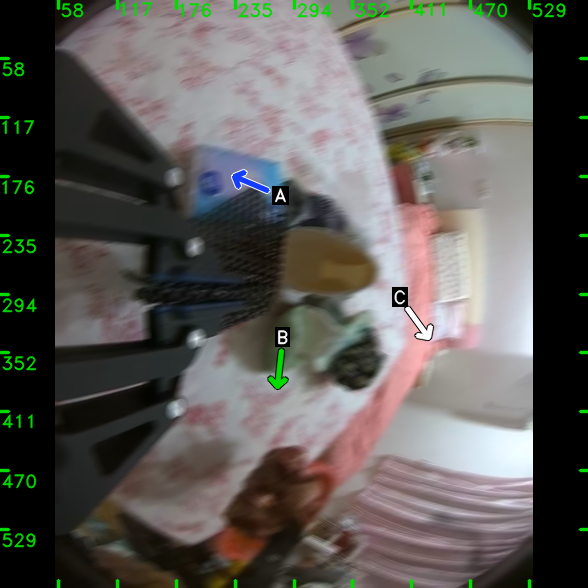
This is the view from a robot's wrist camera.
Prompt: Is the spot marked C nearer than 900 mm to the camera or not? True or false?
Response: false

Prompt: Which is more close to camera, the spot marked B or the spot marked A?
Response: spot marked A

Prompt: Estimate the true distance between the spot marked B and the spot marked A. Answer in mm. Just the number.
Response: 183

